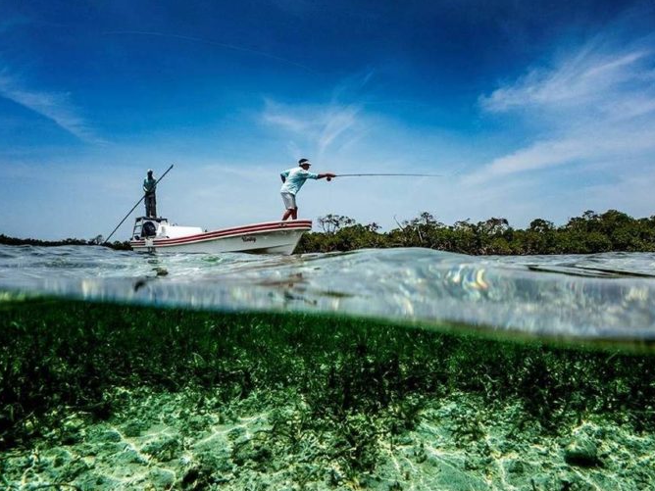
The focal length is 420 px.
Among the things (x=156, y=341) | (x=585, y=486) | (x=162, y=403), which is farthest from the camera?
(x=156, y=341)

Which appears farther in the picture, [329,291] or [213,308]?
[213,308]

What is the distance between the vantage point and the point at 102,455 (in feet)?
17.2

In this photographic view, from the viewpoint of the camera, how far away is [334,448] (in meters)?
5.31

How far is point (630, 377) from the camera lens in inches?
305

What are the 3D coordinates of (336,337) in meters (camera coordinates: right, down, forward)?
(0.23, 2.27, 10.29)

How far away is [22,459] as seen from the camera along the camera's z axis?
502 centimetres

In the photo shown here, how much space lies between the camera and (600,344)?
33.7 feet

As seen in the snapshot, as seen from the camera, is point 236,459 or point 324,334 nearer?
point 236,459

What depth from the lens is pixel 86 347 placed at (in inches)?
325

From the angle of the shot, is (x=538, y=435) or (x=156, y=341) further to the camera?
(x=156, y=341)

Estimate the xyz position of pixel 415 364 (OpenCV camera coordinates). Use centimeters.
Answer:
(169, 228, 801)

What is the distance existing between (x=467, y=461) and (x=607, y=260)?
967 cm

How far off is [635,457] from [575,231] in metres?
33.5

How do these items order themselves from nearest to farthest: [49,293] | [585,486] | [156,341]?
1. [585,486]
2. [156,341]
3. [49,293]

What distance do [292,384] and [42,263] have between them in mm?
8833

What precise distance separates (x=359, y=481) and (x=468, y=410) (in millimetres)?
2389

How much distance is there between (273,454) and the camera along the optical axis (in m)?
5.26

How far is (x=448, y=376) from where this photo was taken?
24.1ft

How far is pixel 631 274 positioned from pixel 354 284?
5476mm

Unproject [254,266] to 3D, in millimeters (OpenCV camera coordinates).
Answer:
(-1987, 567, 11470)

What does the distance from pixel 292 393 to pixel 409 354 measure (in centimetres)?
337

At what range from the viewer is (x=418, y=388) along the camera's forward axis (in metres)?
7.10
